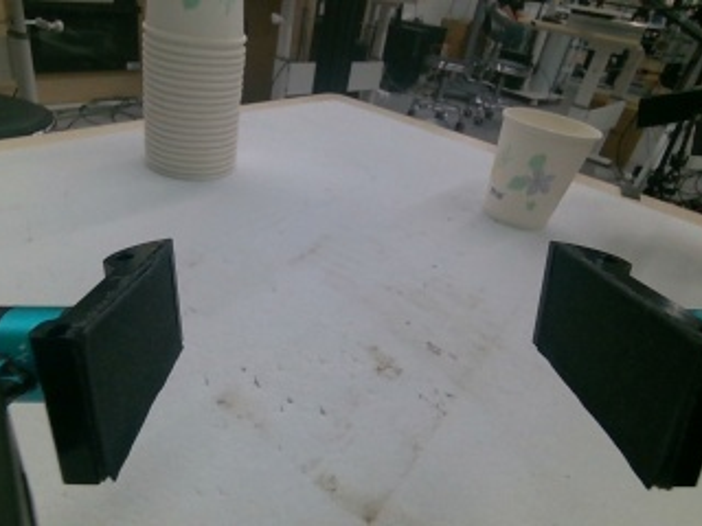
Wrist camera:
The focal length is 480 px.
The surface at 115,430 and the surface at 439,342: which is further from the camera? The surface at 439,342
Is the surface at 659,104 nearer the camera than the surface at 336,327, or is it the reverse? The surface at 336,327
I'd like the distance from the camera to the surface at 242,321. 9.1 in
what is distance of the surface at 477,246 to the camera 13.8 in
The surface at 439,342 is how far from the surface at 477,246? 4.9 in
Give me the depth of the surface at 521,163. 14.5 in
